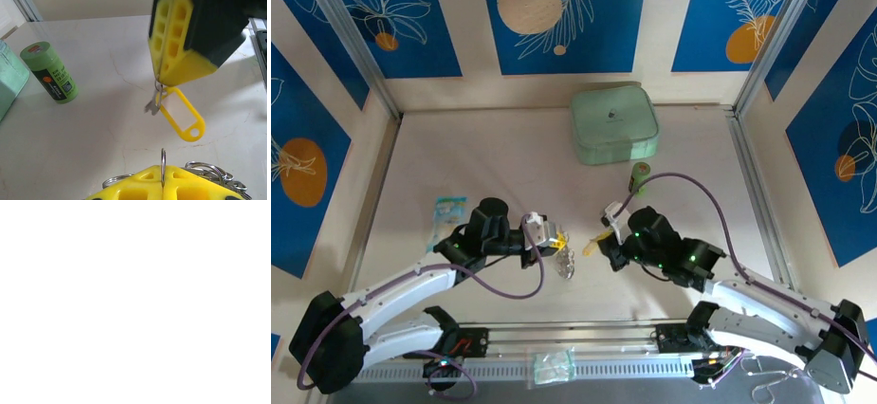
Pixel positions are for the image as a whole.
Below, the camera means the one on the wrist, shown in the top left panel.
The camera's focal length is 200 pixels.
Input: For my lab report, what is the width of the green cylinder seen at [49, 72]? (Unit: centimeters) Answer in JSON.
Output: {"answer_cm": 4.9}
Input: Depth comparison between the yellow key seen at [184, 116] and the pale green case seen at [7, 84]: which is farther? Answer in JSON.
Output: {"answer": "pale green case"}
